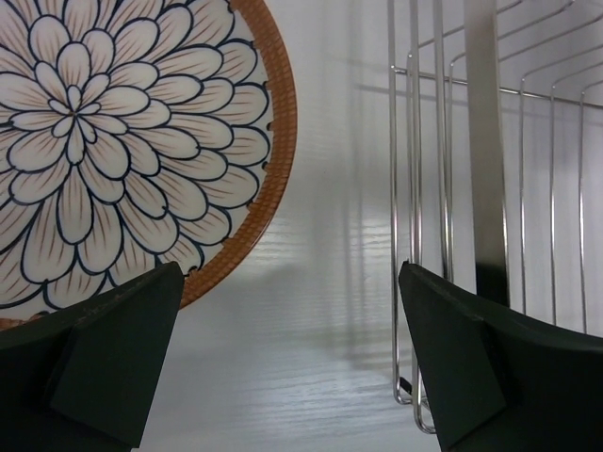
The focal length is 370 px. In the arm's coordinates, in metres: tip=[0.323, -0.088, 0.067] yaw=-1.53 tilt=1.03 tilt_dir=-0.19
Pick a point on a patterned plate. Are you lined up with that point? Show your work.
Patterned plate: pixel (147, 110)
Going straight down, the gripper lands at: (253, 272)
Gap right in the picture ≈ -0.059 m
Gap up in the picture ≈ 0.081 m
Picture right, in the arm's axes = (cos(yaw), sin(yaw)) = (cos(-1.53), sin(-1.53)) = (0.041, -0.999)
Picture up, in the arm's axes = (-sin(yaw), cos(yaw)) = (0.999, 0.041)
Move = gap right · picture right + gap up · picture up = -0.059 · (0.041, -0.999) + 0.081 · (0.999, 0.041) = (0.079, 0.062) m
Target = tip + move = (0.323, -0.088) + (0.079, 0.062) = (0.402, -0.026) m
Distance to move = √(0.079² + 0.062²) = 0.100 m
Lined up (within 0.02 m)? 0.100 ≥ 0.02, so no
